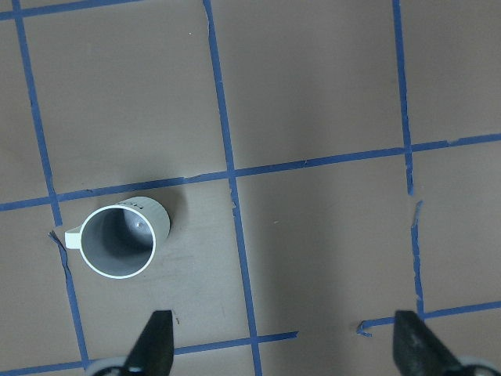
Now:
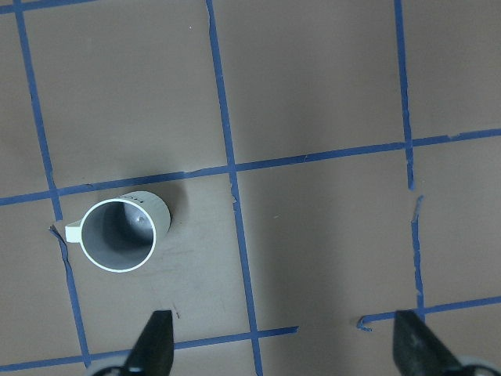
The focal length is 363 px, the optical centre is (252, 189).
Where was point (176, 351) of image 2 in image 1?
[176, 356]
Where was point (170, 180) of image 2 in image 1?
[169, 186]
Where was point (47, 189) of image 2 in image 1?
[47, 195]
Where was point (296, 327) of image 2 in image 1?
[295, 333]
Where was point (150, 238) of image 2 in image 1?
[150, 244]
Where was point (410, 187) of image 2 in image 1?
[410, 192]
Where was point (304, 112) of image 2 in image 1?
[304, 118]
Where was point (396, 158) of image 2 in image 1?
[395, 163]
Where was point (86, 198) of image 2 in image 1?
[86, 204]
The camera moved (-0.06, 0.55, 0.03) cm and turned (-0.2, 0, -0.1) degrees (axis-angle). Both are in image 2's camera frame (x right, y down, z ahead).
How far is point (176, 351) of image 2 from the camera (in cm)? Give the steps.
Same point in image 1: (176, 356)
Lens distortion: small
Without the rotation = (176, 356) rotated by (0.2, 0, 0.1) degrees = (176, 354)
Shift in y = 354 − 351 = 3 px, too small to triangulate
Estimated depth ≈ 51.6 cm
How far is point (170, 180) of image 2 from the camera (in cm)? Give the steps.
Same point in image 1: (169, 186)
Lens distortion: small
Without the rotation = (169, 186) rotated by (0.2, 0, 0.1) degrees = (169, 185)
Shift in y = 185 − 180 = 5 px, too small to triangulate
Estimated depth ≈ 48.8 cm
